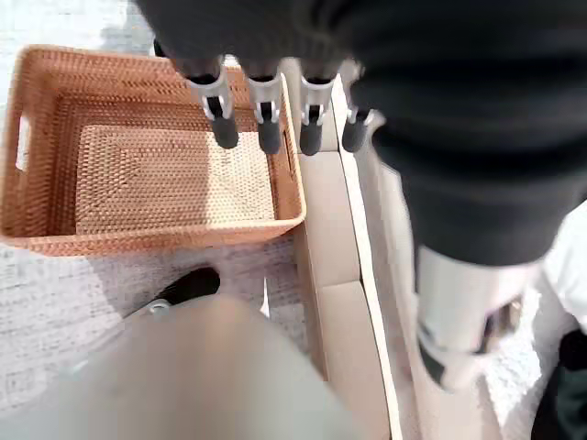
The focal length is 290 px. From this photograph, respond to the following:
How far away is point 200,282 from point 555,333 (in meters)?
0.542

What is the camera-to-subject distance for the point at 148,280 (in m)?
0.607

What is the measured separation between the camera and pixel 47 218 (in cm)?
43.5

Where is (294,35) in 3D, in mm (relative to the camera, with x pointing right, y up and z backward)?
(-1, 48, -68)

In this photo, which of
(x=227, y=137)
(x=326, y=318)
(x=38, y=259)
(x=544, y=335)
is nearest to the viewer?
(x=227, y=137)

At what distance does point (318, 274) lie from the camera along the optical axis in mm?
459

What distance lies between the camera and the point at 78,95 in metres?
0.492

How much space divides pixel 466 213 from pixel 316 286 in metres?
0.396

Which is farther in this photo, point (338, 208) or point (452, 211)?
point (338, 208)

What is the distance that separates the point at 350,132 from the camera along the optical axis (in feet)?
0.478

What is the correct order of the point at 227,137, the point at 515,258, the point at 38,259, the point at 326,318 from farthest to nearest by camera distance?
1. the point at 38,259
2. the point at 326,318
3. the point at 227,137
4. the point at 515,258

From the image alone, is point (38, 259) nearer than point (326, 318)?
No

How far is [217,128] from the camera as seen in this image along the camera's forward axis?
15.7 cm

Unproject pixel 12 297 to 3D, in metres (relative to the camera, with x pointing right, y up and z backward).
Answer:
(-0.558, -0.119, -0.548)

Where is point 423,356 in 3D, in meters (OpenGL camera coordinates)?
(0.043, -0.042, -0.099)

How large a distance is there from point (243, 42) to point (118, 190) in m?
0.535

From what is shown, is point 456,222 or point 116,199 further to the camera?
point 116,199

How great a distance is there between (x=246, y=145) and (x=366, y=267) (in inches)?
13.91

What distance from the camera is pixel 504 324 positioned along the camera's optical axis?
7.9 cm

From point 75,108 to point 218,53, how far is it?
0.579 m

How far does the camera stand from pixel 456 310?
0.263 feet

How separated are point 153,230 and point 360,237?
1.037 ft

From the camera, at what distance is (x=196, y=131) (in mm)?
572
